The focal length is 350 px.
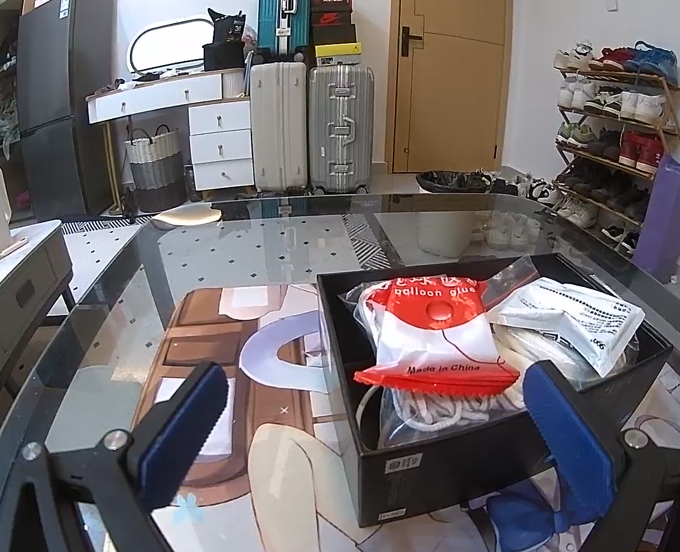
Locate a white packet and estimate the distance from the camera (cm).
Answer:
(575, 321), 14.6 cm

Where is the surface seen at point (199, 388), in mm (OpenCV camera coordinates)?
(-40, 32, 91)

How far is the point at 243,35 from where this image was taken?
5.070 feet

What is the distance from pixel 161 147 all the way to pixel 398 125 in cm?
154.2

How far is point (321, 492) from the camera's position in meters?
0.156

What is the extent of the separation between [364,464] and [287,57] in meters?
1.916

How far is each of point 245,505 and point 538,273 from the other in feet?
0.743

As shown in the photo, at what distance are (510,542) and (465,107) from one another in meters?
2.617

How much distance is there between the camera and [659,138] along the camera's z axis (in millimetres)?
907

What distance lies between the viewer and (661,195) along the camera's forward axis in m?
0.910

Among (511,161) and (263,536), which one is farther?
(511,161)

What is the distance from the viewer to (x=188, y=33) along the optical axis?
64.64 inches

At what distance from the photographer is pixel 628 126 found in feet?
3.488

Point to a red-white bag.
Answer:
[431,333]

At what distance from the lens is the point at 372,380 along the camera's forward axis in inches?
4.90

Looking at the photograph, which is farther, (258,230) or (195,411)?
(258,230)

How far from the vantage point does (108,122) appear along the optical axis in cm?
156.8

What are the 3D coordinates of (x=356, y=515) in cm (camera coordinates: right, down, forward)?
(0.5, 11.7, 14.4)

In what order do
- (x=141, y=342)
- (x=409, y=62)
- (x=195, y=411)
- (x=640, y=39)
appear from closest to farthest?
(x=195, y=411), (x=141, y=342), (x=640, y=39), (x=409, y=62)
